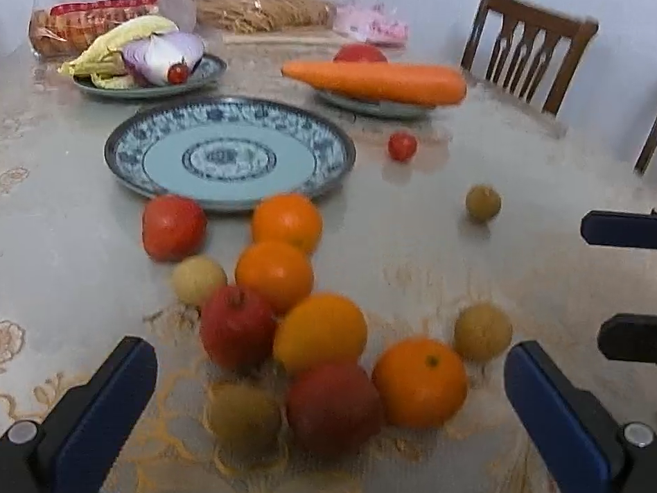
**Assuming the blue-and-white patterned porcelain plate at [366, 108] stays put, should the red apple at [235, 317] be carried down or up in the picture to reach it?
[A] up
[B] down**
[A] up

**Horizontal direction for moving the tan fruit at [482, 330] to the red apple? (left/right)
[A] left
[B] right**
[A] left

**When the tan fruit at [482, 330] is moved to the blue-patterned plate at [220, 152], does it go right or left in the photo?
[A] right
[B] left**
[B] left

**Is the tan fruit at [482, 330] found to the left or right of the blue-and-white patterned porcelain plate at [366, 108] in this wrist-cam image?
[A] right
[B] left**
[A] right

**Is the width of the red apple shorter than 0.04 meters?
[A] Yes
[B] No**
[A] Yes

